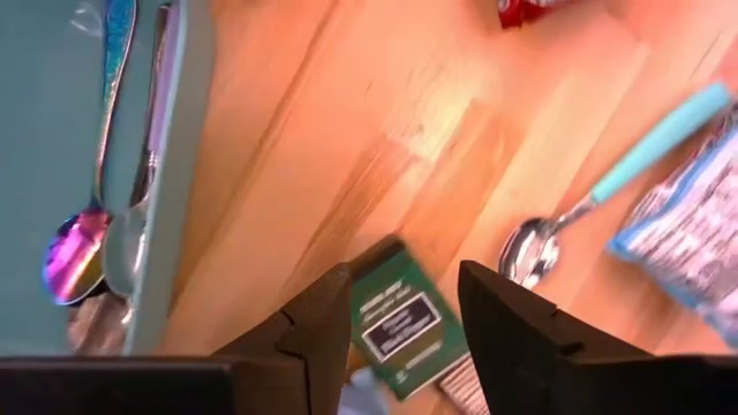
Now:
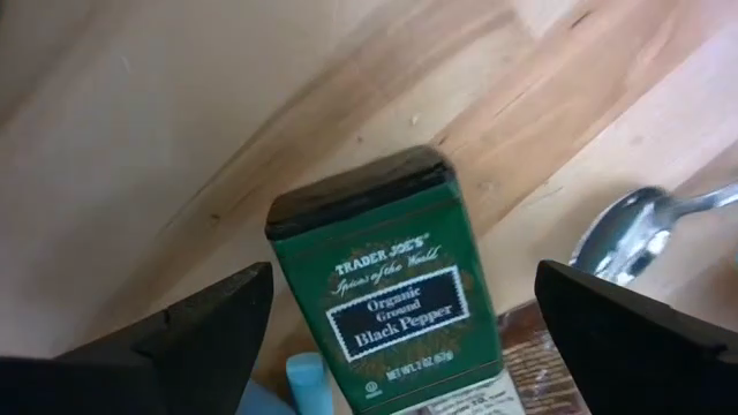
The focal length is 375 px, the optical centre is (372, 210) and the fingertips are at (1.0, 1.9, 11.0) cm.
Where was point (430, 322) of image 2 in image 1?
[420, 328]
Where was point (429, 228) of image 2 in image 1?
[401, 275]
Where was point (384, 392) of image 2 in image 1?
[408, 376]
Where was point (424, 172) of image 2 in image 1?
[390, 248]
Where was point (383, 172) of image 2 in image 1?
[371, 253]
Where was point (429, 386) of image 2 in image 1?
[432, 367]
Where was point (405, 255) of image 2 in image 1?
[394, 293]
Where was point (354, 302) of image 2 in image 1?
[375, 326]
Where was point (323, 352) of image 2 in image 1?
[368, 361]
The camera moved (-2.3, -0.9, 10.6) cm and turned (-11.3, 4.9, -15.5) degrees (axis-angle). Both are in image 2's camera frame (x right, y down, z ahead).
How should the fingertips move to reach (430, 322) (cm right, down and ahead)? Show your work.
Same point in image 1: (420, 328)
Lens distortion: small
Corrected for the turn = (420, 328) rotated by (11.3, -4.9, 15.5) degrees = (365, 255)
Disparity in y = 255 - 322 = -67 px
Pixels from centre = 255 - 210 = 45 px
Depth = (focal length · move down - pixels from centre · move ahead) / disparity = (375 · (-0.9) - 45 · 10.6) / (-67) = (-337.5 - 477) / (-67) = -814.5 / (-67) = 12.2 cm
Right of the camera = (x - centre x) · depth / focal length = (430 - 372) · 12.2 / 375 = 1.9 cm
Down from the camera = (y - centre y) · depth / focal length = (322 - 210) · 12.2 / 375 = 3.6 cm
Offset = (right, down, depth) - fingertips = (1.9, 3.6, 12.2) - (1.0, 1.9, 11.0) = (0.9, 1.7, 1.2) cm
Would the fingertips close on that exact spot? no
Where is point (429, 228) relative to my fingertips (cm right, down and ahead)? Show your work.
Same point in image 1: (401, 275)
Lens distortion: small
Corrected for the turn = (401, 275) rotated by (11.3, -4.9, 15.5) degrees = (361, 202)
Disparity in x = 361 - 429 = -68 px
Pixels from centre = 361 - 372 = -11 px
Depth = (focal length · move right - pixels from centre · move ahead) / disparity = (375 · (-2.3) - (-11) · 10.6) / (-68) = (-862.5 - (-116.6)) / (-68) = -745.9 / (-68) = 11.0 cm
Right of the camera = (x - centre x) · depth / focal length = (429 - 372) · 11.0 / 375 = 1.7 cm
Down from the camera = (y - centre y) · depth / focal length = (228 - 210) · 11.0 / 375 = 0.5 cm
Offset = (right, down, depth) - fingertips = (1.7, 0.5, 11.0) - (1.0, 1.9, 11.0) = (0.7, -1.4, 0.0) cm
Would the fingertips close on that exact spot? maybe
